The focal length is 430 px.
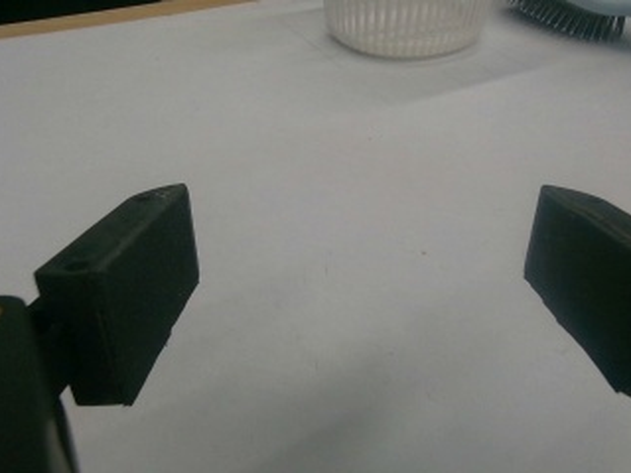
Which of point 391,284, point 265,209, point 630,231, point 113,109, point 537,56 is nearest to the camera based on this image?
point 630,231

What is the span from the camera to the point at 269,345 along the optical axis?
5.91 inches

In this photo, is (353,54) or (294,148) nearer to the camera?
(294,148)

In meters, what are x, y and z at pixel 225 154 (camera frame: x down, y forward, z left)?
(-0.043, 0.230, 0.047)

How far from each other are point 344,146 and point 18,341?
192mm

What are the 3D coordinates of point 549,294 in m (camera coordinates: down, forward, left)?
(0.013, 0.093, -0.053)

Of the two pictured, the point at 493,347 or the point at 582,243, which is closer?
the point at 582,243

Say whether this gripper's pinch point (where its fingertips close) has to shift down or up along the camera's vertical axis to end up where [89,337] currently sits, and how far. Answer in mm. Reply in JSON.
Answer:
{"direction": "down", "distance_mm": 21}

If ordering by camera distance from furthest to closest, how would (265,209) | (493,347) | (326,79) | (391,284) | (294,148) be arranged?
(326,79)
(294,148)
(265,209)
(391,284)
(493,347)

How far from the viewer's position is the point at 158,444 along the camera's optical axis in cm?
12.8

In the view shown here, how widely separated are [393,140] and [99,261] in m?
0.192

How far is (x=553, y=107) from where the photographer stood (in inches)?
10.34

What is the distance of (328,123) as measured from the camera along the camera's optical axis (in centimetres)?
25.0

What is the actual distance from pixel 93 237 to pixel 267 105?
202 millimetres

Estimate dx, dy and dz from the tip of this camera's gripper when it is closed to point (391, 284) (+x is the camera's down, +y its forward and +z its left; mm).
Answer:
(24, 61, -18)

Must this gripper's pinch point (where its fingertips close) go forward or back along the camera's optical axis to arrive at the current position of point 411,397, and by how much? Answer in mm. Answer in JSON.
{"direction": "forward", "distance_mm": 29}

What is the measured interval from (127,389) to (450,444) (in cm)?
9.5

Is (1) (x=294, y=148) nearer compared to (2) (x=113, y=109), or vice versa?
(1) (x=294, y=148)

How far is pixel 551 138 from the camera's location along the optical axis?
0.778 feet

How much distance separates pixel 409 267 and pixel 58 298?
0.428 ft

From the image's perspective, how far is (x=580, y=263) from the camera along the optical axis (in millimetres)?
82

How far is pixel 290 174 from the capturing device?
0.712ft

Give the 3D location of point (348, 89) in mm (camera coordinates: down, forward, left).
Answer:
(-96, 279, -22)

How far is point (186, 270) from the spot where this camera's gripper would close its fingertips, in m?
0.044

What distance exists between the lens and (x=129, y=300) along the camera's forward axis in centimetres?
7.7

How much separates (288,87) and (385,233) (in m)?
0.142

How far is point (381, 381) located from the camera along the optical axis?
140 mm
